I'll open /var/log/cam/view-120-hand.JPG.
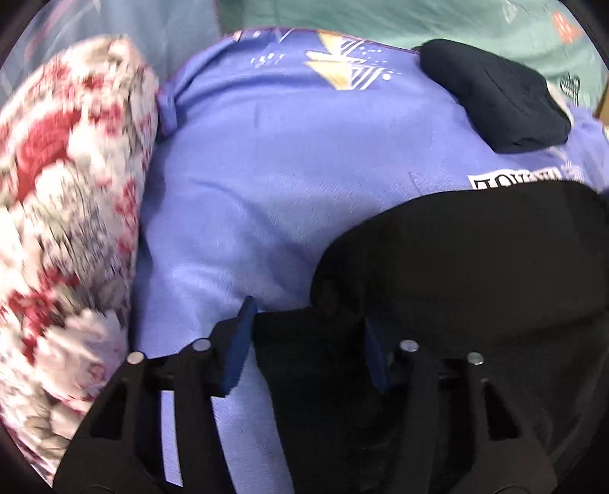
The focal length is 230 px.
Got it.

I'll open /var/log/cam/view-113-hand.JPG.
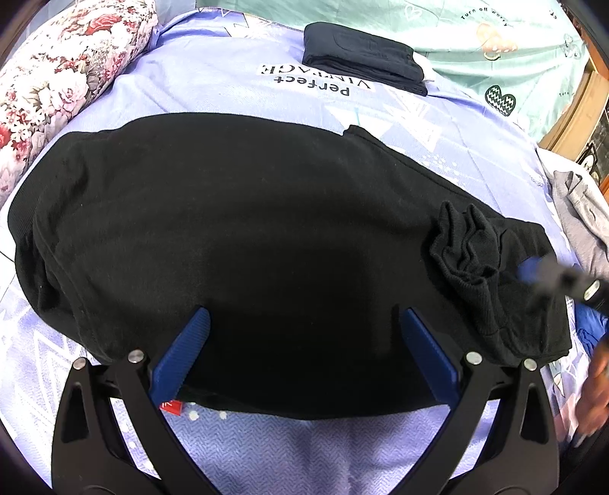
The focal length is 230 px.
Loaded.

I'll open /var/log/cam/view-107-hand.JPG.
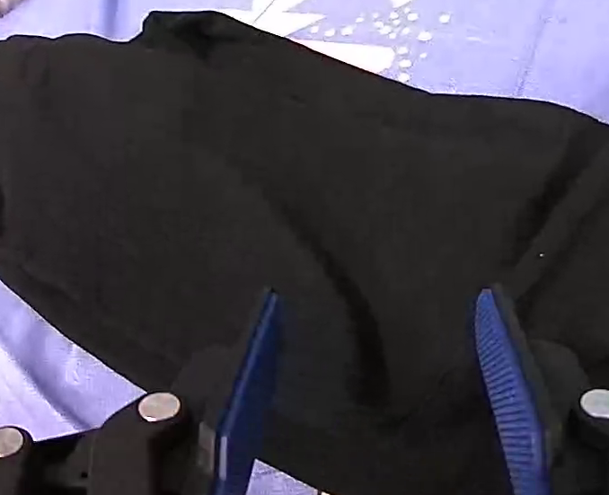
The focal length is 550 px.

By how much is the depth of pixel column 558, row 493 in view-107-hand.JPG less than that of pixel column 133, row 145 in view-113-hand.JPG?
61 mm
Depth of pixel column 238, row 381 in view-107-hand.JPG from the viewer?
around 92 mm
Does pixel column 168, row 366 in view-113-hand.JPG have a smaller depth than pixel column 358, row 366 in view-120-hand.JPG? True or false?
true
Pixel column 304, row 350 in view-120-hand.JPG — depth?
around 111 mm
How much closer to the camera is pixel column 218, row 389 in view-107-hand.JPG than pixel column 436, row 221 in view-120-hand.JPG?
34 mm
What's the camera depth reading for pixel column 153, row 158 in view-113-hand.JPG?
around 128 mm
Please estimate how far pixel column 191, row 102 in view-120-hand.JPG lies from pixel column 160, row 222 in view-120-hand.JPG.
around 144 mm
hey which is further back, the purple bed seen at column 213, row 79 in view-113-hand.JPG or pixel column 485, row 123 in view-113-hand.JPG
pixel column 485, row 123 in view-113-hand.JPG
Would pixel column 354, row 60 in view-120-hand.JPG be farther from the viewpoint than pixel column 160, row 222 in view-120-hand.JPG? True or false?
true
